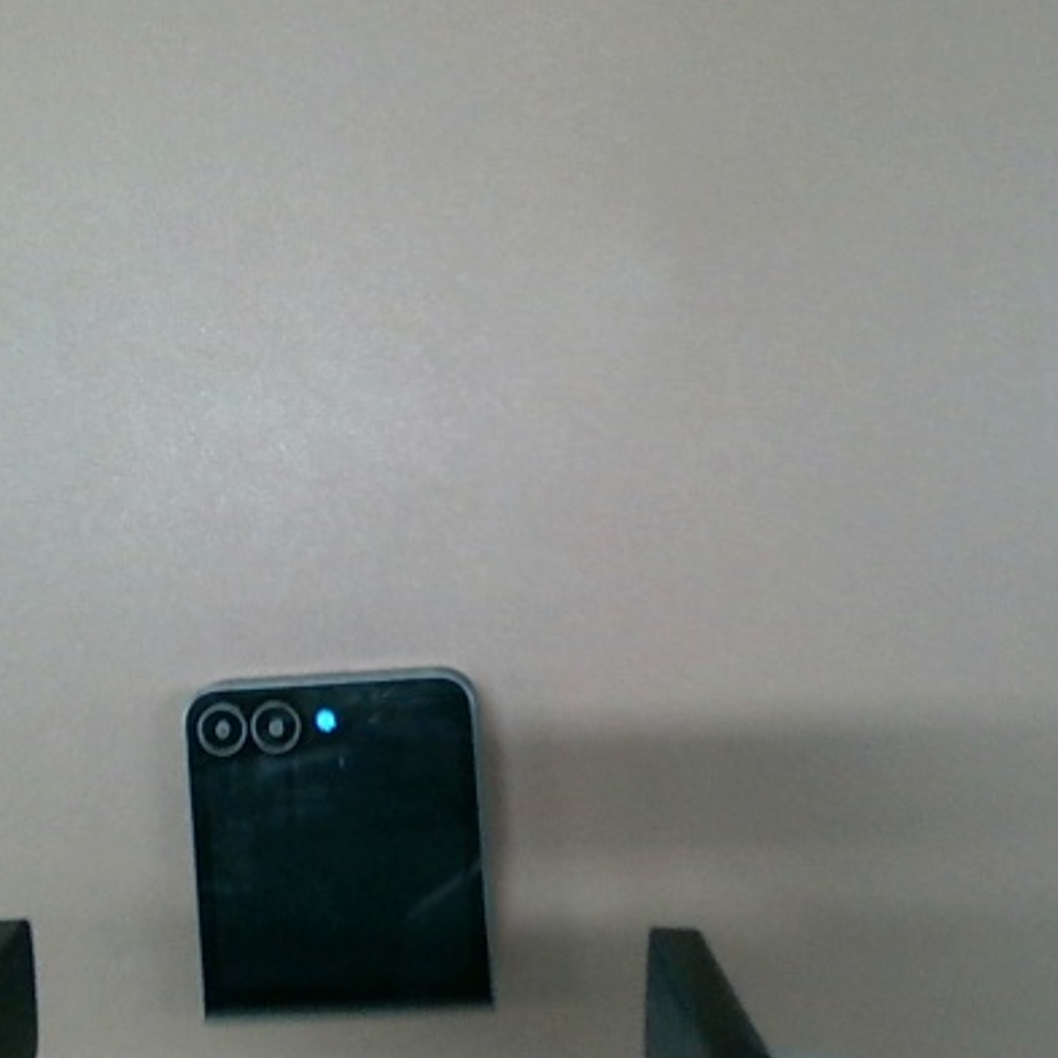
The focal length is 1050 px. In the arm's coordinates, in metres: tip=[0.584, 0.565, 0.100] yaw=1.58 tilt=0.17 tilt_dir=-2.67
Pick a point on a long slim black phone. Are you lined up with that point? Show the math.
Long slim black phone: pixel (337, 811)
Spot straight below the gripper: (400, 829)
Offset right in the picture ~ -0.016 m
Offset up in the picture ~ 0.004 m
Picture right, in the arm's axes = (cos(yaw), sin(yaw)) = (cos(1.58), sin(1.58)) = (-0.009, 1.000)
Picture up, in the arm's axes = (-sin(yaw), cos(yaw)) = (-1.000, -0.009)
Move = offset right * picture right + offset up * picture up = -0.016 * (-0.009, 1.000) + 0.004 * (-1.000, -0.009) = (-0.004, -0.016) m
New position = tip + move = (0.584, 0.565) + (-0.004, -0.016) = (0.580, 0.549) m
Length of the move = sqrt((-0.004)**2 + (-0.016)**2) = 0.016 m
Lined up (within 0.02 m)? 0.016 < 0.02, so yes
